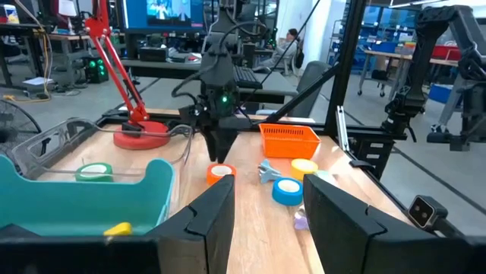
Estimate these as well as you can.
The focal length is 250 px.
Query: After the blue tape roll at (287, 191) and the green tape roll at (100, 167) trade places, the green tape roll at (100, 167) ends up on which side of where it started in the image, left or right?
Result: Right
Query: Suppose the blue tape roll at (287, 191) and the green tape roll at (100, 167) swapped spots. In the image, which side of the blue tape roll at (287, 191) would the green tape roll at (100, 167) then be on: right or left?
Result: Right
